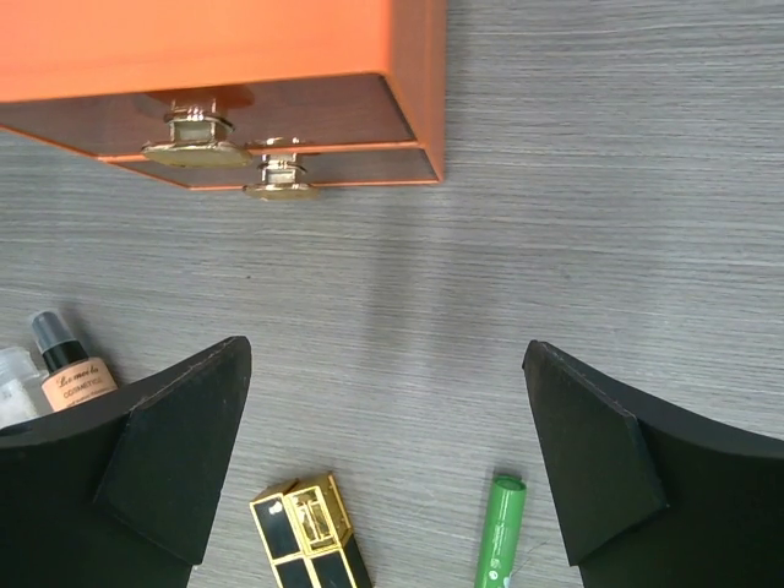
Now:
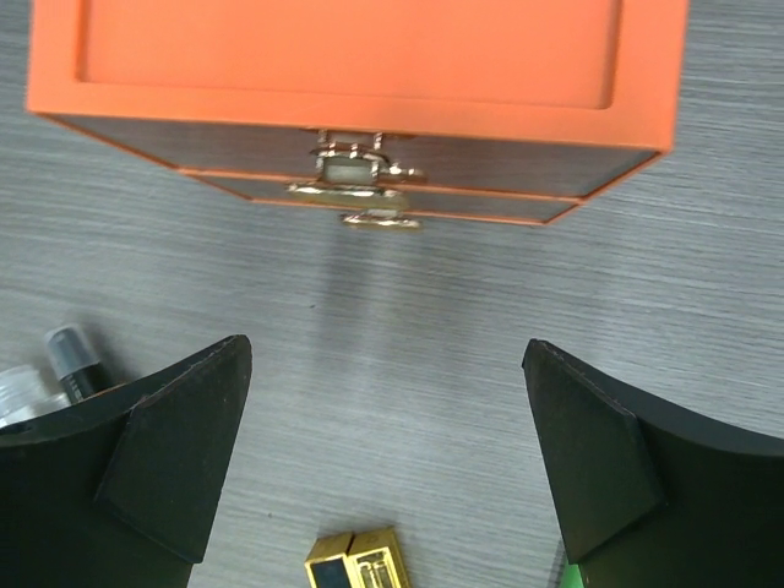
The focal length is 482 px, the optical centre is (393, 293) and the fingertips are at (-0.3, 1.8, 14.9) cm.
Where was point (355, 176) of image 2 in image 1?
[200, 136]
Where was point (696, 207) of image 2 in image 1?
[580, 151]
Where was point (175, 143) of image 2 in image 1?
[80, 130]
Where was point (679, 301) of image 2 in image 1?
[573, 241]
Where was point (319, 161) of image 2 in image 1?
[171, 126]
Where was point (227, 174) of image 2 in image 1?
[135, 157]
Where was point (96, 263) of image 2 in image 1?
[72, 257]
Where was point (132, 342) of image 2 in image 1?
[104, 322]
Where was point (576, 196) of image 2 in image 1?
[411, 140]
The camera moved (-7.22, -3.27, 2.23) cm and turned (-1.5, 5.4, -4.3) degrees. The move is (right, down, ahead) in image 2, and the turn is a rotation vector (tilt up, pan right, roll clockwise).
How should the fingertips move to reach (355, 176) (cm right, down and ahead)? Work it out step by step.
Same point in image 1: (200, 136)
Lens distortion: small
Without the rotation = (200, 136) rotated by (1.5, -5.4, 4.3) degrees = (157, 98)
Shift in x = 157 - 355 = -198 px
Pixels from centre = 157 - 393 = -236 px
Depth = (focal length * move right - pixels from centre * move ahead) / shift = (482 * (-7.22) - (-236) * 2.23) / (-198) = (-3480.04 - (-526.28)) / (-198) = -2953.76 / (-198) = 14.9 cm
Right of the camera = (x - centre x) * depth / focal length = (355 - 393) * 14.9 / 482 = -1.2 cm
Down from the camera = (y - centre y) * depth / focal length = (176 - 293) * 14.9 / 482 = -3.6 cm
Offset = (right, down, depth) - fingertips = (-1.2, -3.6, 14.9) - (-0.3, 1.8, 14.9) = (-0.9, -5.4, 0.0) cm
Between the fingers? no
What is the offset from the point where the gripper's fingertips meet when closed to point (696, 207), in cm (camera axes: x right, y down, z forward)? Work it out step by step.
Same point in image 1: (580, 151)
Lens distortion: small
Without the rotation = (580, 151) rotated by (1.5, -5.4, 4.3) degrees = (541, 154)
Shift in x = 541 - 696 = -155 px
Pixels from centre = 541 - 393 = 148 px
Depth = (focal length * move right - pixels from centre * move ahead) / shift = (482 * (-7.22) - 148 * 2.23) / (-155) = (-3480.04 - 330.04) / (-155) = -3810.08 / (-155) = 24.6 cm
Right of the camera ≈ 15.7 cm
Down from the camera ≈ -4.4 cm
Offset = (right, down, depth) - fingertips = (15.7, -4.4, 24.6) - (-0.3, 1.8, 14.9) = (16.0, -6.2, 9.7) cm
Between the fingers? no
